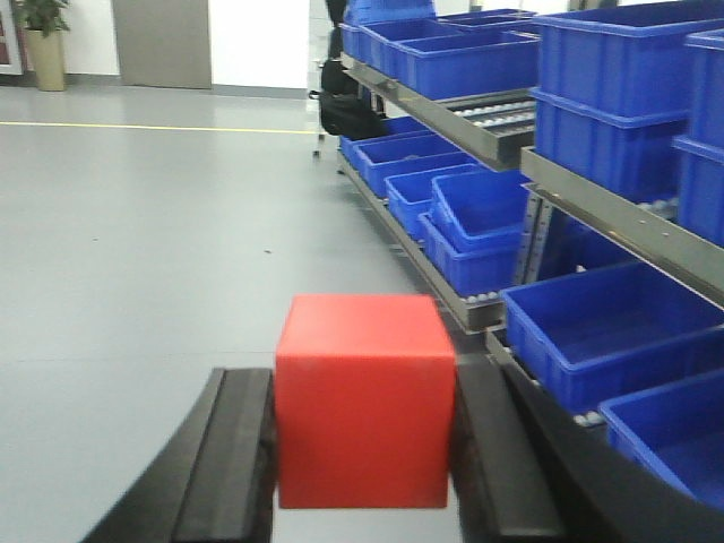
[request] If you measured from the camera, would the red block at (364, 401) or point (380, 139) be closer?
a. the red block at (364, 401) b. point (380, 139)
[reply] a
